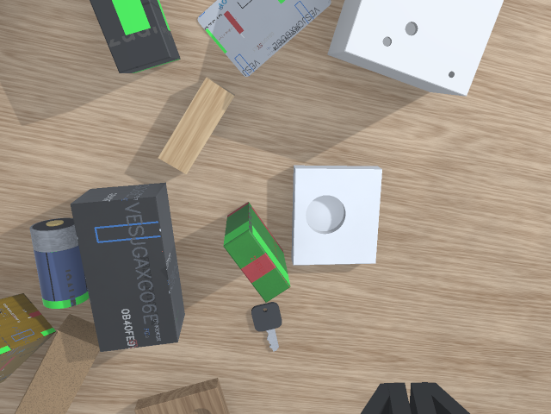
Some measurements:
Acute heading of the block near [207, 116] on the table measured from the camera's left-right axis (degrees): 58
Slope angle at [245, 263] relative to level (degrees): 0
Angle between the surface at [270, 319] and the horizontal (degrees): 0
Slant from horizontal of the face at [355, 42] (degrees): 0
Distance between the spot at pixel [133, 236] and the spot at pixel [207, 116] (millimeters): 100
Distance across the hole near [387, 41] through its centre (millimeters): 6
